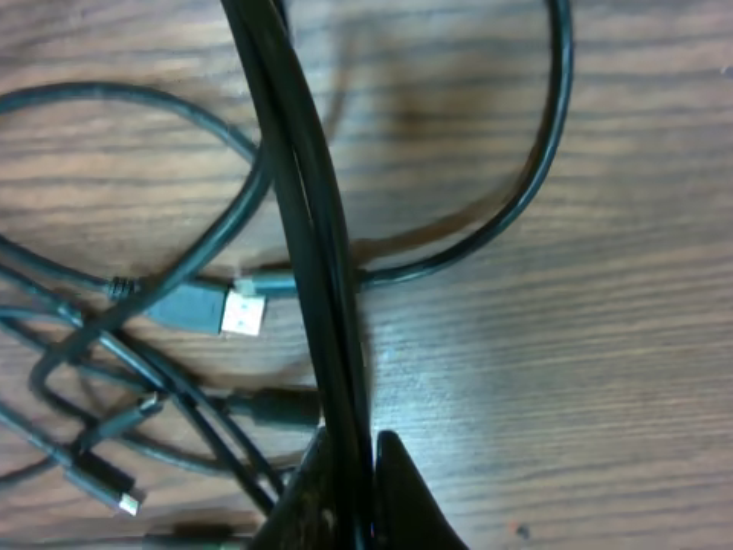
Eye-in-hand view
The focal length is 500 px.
Input: Depth to point <558, 433>, please. Use centimetres.
Output: Around 18.1 cm.
Input: What's the camera depth reading for point <587, 229>? Use centimetres.
Output: Around 14.8 cm.
Input: Quick one: depth of point <232, 417>? Use centimetres.
Output: Around 19.0 cm.
Input: Distance, point <220, 318> to point <232, 417>? Use centimetres.
Output: Around 4.8 cm.
Input: the depth at point <40, 356>? Use centimetres.
Output: Around 18.4 cm.
Input: Depth of point <506, 478> minus depth of point <417, 301>? Use centimetres.
Output: Around 2.9 cm.
